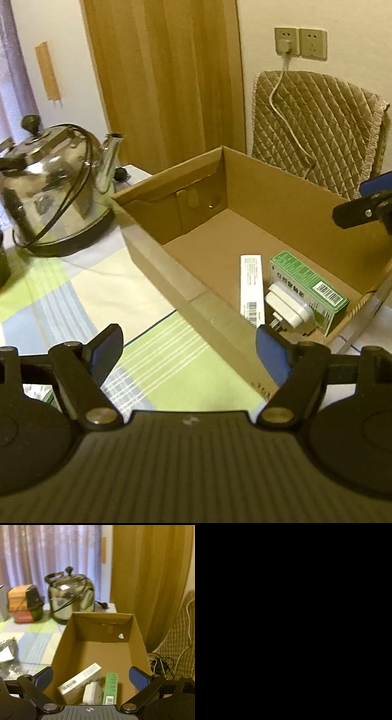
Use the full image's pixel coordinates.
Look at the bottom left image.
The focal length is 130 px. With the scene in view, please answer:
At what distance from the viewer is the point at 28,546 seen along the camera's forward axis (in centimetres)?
124.4

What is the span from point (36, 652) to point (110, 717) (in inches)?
19.23

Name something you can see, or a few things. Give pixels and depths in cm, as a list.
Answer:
- cardboard box [100,647]: 49.7 cm
- steel kettle [72,597]: 54.7 cm
- green carton [110,688]: 29.6 cm
- white plug adapter [91,694]: 27.4 cm
- white carton [79,681]: 29.3 cm

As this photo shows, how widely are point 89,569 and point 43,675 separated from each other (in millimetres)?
1550

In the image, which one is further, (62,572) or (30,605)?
(62,572)

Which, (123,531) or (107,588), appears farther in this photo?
(107,588)

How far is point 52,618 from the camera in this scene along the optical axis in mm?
662

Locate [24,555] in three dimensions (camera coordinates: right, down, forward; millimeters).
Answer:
(-840, -815, 1279)

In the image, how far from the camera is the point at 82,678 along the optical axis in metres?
0.30

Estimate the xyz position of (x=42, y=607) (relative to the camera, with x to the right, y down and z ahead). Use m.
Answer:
(-0.271, -0.080, 0.624)

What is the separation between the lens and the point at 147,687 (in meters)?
0.07

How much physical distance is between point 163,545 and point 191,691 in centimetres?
79.4

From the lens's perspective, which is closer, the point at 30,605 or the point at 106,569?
the point at 30,605

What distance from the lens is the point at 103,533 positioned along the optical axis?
1056 millimetres

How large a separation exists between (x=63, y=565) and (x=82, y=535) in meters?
0.42

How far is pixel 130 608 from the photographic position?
0.84m

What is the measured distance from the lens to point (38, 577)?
1515 millimetres

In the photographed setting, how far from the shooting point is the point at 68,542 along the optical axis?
4.265ft
